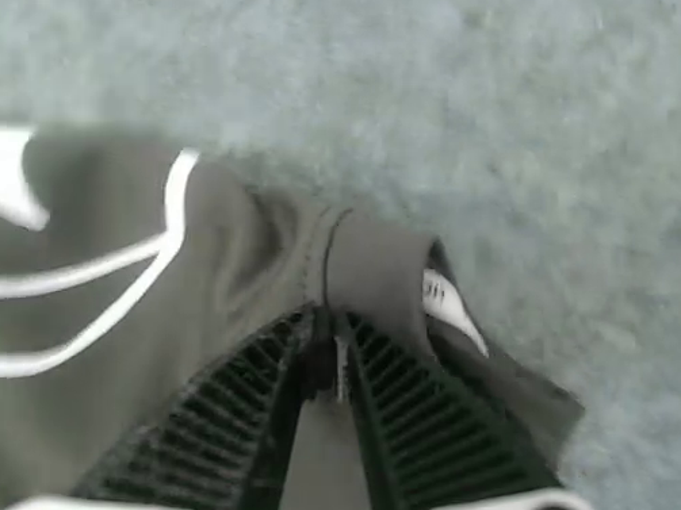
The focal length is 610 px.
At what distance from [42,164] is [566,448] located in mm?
151

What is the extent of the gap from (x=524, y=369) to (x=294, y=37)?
10.1cm

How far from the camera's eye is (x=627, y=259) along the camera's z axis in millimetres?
152

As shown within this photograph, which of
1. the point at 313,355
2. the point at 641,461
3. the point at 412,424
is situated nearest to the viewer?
the point at 412,424

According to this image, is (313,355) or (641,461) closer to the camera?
(313,355)

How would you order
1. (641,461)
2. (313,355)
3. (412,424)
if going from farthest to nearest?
1. (641,461)
2. (313,355)
3. (412,424)

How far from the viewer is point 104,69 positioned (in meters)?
0.15

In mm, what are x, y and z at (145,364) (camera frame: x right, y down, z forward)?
(-48, 27, 156)

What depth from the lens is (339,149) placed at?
149 millimetres

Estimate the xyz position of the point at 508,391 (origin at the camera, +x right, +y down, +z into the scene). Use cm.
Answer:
(4.2, 3.4, 15.3)

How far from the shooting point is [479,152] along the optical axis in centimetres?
14.7

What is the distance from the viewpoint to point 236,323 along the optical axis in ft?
0.50

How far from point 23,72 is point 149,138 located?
0.107ft

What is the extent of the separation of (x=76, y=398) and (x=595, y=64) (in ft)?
0.49

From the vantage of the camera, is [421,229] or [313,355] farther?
[421,229]

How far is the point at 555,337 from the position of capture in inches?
6.24

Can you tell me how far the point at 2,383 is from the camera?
15.6 centimetres

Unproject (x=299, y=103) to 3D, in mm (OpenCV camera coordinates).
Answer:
(-10, -36, 147)

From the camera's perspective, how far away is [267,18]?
5.61 inches

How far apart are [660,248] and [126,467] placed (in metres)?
0.13

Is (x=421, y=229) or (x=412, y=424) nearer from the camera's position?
(x=412, y=424)

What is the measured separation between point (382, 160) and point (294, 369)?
2.32 inches

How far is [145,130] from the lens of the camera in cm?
15.0
